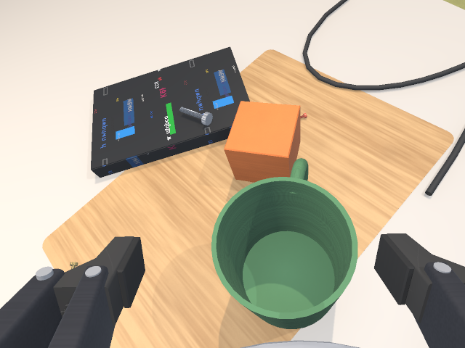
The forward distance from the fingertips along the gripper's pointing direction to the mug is 13 cm.
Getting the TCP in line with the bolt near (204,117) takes 4 cm left and 1 cm up.
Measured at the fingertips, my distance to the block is 16 cm.
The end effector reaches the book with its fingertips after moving 10 cm left, 0 cm up and 27 cm forward.
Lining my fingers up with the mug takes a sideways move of 4 cm right.
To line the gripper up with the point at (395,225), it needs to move 13 cm right.
